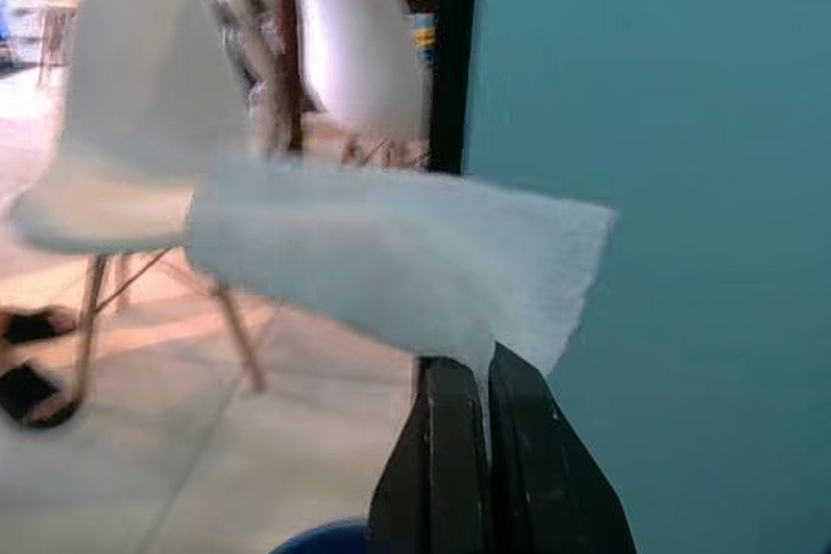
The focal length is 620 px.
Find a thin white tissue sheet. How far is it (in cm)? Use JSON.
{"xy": [386, 253], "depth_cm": 12.0}
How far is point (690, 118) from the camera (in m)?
0.426
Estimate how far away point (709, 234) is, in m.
0.472
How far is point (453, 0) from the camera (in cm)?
40.1
